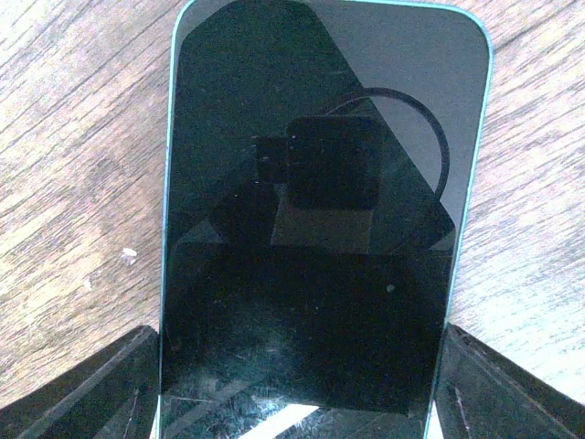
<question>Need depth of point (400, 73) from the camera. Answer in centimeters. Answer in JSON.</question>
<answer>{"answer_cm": 7.7}</answer>
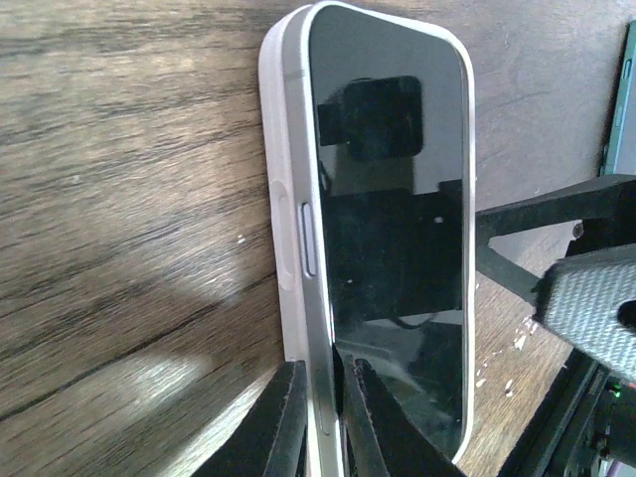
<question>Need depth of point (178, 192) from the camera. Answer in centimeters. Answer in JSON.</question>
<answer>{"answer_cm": 8.4}</answer>
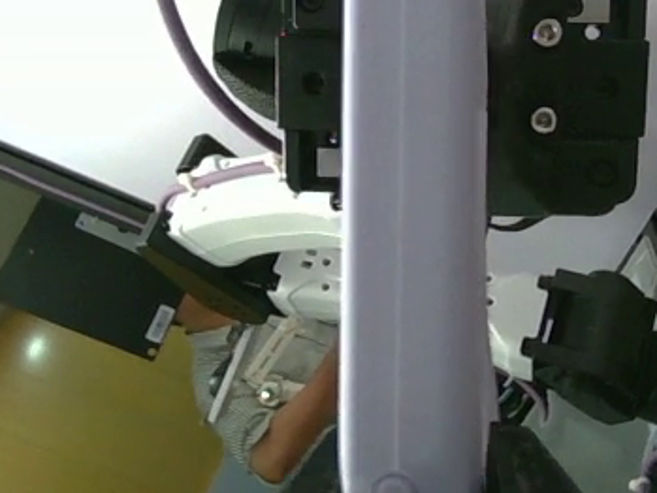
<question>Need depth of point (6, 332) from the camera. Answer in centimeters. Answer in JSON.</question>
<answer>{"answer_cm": 373.9}</answer>
